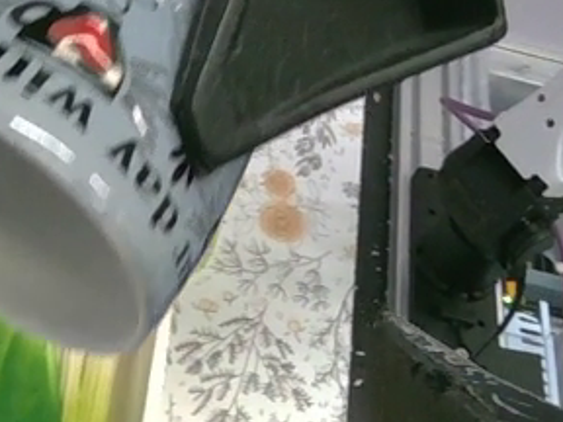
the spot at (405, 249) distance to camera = 70.4 cm
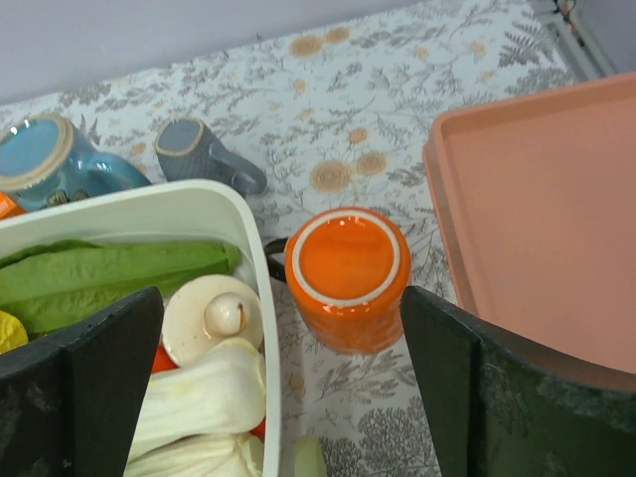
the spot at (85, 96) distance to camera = 55.1 cm
